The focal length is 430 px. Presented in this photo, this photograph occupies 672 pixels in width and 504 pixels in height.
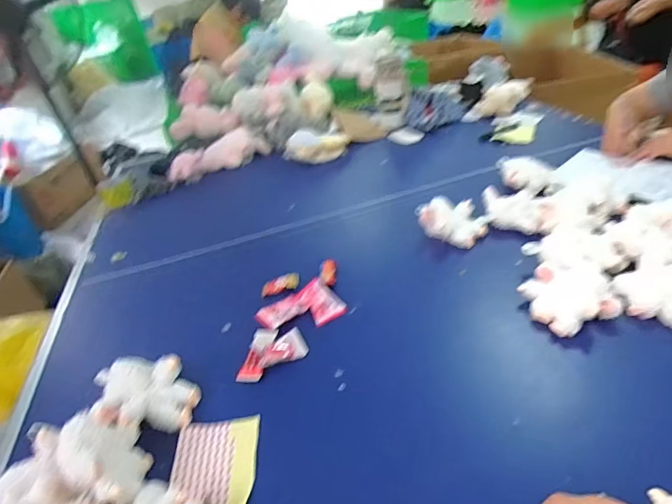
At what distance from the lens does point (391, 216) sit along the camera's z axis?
904mm

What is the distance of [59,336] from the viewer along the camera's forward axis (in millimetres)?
752

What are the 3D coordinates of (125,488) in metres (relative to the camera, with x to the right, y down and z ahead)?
(-0.226, 0.254, 0.457)

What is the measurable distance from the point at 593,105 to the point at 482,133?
1.125 m

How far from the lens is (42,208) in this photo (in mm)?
2300

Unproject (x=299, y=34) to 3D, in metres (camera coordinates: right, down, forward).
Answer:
(-0.129, -0.765, 1.526)

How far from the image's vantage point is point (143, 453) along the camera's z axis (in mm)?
521

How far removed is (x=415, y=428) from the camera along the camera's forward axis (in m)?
0.519

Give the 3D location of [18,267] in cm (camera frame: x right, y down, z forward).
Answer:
(-114.5, 5.5, 155.5)

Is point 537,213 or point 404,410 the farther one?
point 537,213

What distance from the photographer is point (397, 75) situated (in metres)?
1.269

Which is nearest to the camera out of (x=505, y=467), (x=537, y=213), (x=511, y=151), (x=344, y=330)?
(x=505, y=467)

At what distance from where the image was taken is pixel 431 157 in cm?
116.6

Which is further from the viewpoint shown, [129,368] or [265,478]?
[129,368]

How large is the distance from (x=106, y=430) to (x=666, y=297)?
73.5cm

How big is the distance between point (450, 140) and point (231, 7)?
1602 millimetres

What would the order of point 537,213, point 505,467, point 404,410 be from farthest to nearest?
point 537,213 > point 404,410 > point 505,467

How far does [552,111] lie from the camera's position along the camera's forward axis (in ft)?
4.088

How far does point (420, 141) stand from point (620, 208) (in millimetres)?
581

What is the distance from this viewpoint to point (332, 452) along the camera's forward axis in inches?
19.67

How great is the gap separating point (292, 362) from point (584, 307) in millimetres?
412

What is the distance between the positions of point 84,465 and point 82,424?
0.231 feet

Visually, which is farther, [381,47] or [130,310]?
[381,47]
